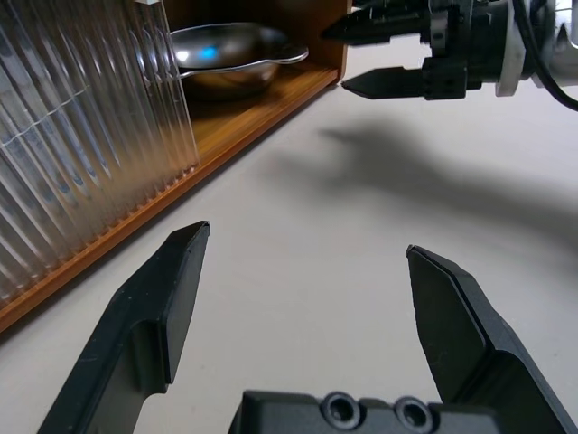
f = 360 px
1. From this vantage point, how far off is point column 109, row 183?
It's about 8.7 in away.
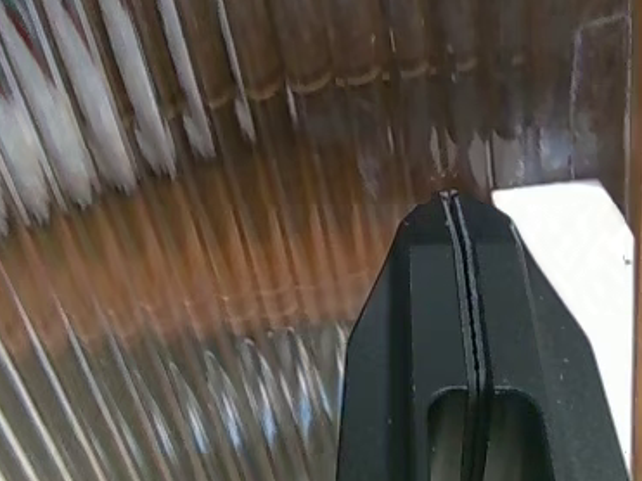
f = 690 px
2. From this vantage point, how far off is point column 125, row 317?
It's about 5.4 in away.
